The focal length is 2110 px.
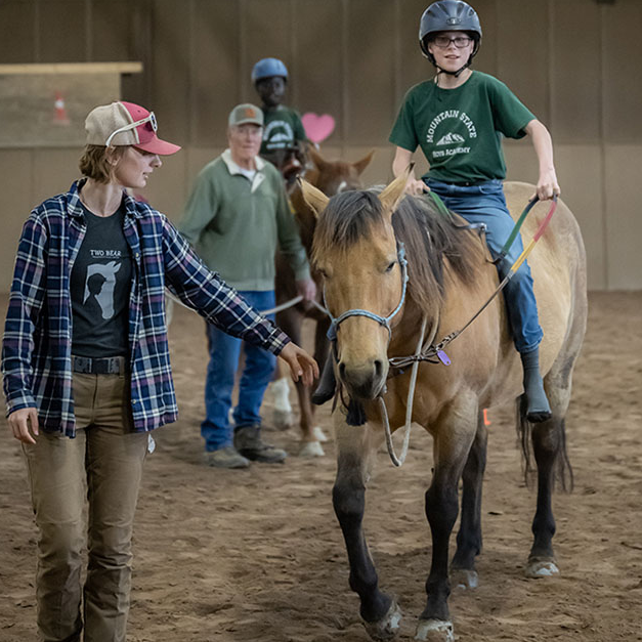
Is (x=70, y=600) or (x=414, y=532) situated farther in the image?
(x=414, y=532)

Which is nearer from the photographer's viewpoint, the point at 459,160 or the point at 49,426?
the point at 49,426

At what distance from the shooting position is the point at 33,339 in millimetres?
5789

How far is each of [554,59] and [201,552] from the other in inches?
939

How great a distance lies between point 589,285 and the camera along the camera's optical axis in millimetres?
32544

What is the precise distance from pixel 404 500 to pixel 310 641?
3.85 metres

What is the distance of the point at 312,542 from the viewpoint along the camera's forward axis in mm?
9546

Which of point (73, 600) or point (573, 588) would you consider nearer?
point (73, 600)

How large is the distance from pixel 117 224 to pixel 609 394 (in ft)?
35.3

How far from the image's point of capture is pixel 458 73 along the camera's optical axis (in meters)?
8.12

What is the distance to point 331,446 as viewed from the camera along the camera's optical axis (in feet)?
44.6

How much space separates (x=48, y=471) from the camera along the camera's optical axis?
19.0 ft

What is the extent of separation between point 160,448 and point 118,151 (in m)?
7.75

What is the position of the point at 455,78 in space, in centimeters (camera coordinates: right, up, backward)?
(52, 95, -823)

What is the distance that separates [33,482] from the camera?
5855mm

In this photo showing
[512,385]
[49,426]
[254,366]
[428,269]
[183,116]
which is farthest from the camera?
[183,116]

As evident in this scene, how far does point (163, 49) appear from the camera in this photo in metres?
32.2

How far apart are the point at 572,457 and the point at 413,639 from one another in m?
5.59

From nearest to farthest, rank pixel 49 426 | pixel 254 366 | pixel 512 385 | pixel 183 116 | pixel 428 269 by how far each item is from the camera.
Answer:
1. pixel 49 426
2. pixel 428 269
3. pixel 512 385
4. pixel 254 366
5. pixel 183 116

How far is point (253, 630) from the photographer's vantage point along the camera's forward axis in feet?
24.1

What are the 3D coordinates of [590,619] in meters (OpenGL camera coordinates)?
(0.95, -1.06, -7.45)

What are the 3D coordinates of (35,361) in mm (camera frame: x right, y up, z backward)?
(-790, -113, -5840)

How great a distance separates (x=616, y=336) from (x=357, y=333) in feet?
53.0
